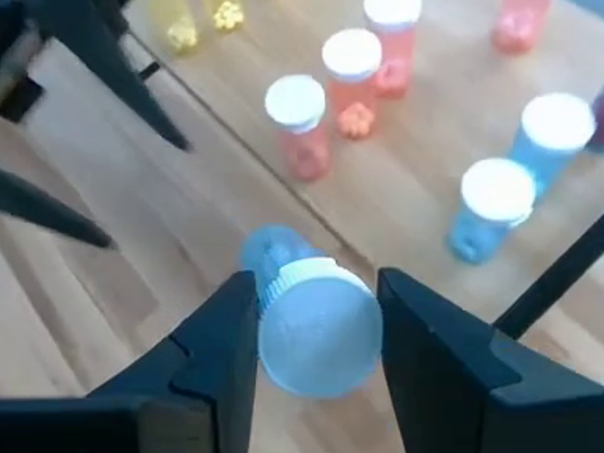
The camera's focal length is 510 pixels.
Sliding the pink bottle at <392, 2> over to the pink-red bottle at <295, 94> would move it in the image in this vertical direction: down.
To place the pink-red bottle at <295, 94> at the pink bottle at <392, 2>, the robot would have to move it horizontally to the right in the image.
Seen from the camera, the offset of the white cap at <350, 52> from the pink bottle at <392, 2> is 0.02 m to the left, 0.03 m down and 0.01 m back.
